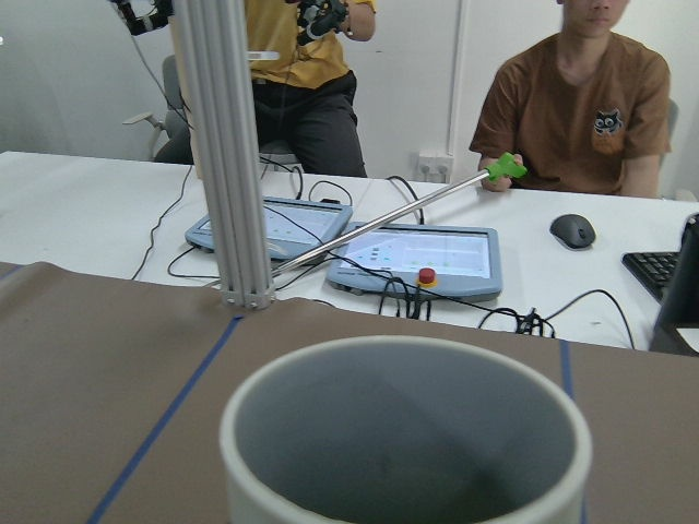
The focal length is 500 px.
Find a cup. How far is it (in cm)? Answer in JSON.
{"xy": [311, 447], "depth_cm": 15.9}
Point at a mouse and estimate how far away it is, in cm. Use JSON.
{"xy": [573, 229], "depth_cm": 99.4}
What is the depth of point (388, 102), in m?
2.42
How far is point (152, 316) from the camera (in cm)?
66.5
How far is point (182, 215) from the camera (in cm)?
115.7
